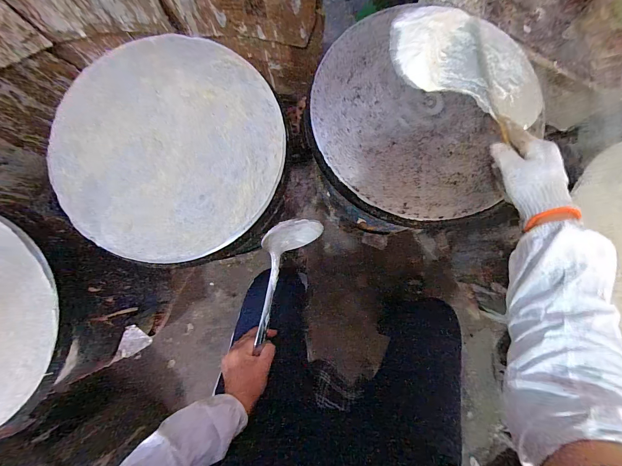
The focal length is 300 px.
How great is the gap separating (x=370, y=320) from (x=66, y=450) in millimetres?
945

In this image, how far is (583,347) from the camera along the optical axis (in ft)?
1.00

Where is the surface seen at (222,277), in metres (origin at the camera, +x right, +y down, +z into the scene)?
(-0.350, 0.175, 1.173)

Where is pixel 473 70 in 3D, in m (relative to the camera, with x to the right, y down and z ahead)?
(0.280, -0.280, 0.510)

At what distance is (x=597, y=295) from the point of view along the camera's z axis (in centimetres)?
32.3

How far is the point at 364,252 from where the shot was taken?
3.778 ft

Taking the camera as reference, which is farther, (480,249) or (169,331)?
(169,331)

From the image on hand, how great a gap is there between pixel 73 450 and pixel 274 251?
829 millimetres

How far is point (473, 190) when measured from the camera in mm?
486

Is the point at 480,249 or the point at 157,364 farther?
the point at 157,364

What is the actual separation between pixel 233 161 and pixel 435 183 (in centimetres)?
33.4

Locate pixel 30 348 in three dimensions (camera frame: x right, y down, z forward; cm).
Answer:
(-48.1, 19.8, 50.8)

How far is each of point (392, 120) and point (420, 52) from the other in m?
0.13

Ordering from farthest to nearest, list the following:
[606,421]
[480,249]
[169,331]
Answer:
[169,331]
[480,249]
[606,421]

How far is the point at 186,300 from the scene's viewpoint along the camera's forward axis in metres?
1.18

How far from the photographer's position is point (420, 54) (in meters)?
0.50

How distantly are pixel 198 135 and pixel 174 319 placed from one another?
91.3 cm

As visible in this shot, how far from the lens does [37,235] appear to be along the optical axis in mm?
554

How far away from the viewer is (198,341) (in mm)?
1200

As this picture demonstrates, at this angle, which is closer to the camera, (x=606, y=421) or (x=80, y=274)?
(x=606, y=421)

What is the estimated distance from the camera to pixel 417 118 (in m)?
0.49

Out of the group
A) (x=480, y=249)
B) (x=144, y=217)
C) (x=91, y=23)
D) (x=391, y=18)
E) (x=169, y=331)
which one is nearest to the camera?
(x=144, y=217)

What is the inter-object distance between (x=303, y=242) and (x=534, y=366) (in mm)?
332
